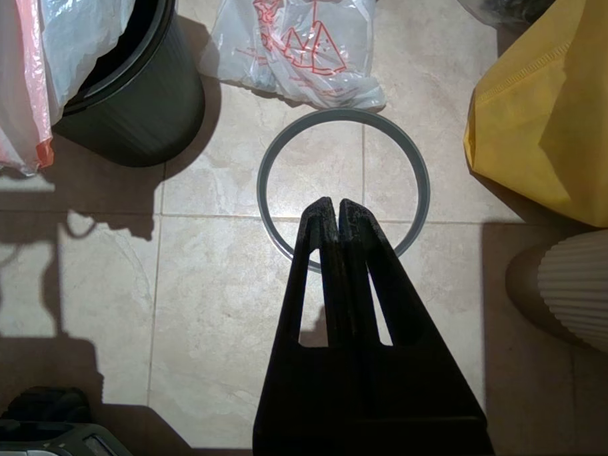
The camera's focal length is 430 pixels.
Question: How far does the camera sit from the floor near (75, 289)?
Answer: About 63.4 cm.

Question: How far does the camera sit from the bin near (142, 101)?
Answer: About 45.8 cm.

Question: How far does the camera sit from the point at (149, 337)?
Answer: About 62.4 cm.

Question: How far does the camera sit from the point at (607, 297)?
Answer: About 41.9 cm.

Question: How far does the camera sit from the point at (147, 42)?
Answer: About 40.6 cm.

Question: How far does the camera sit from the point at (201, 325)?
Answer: About 62.6 cm.

